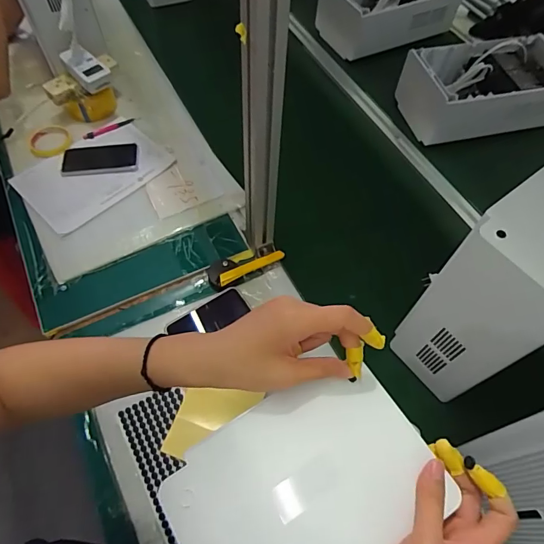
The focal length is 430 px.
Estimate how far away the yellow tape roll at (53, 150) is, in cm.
96.6
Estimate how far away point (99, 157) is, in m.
0.937
